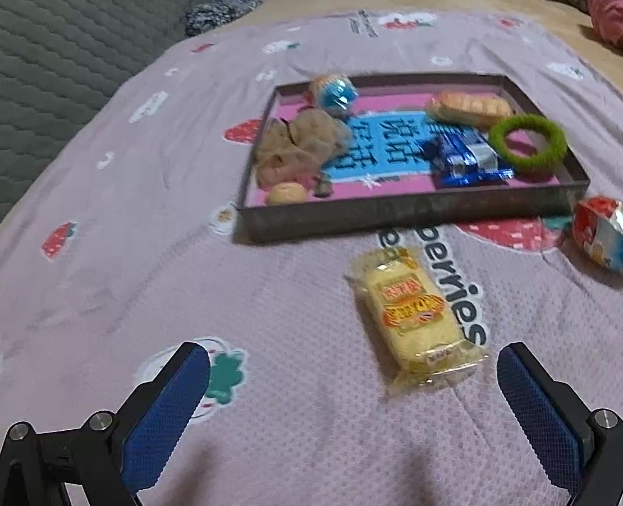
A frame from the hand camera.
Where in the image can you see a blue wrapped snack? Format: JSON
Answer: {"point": [466, 155]}
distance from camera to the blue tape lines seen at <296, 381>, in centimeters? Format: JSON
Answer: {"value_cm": null}
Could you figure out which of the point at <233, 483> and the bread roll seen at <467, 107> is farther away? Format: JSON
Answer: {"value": "bread roll seen at <467, 107>"}
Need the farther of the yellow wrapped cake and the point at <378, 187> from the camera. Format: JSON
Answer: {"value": "point at <378, 187>"}
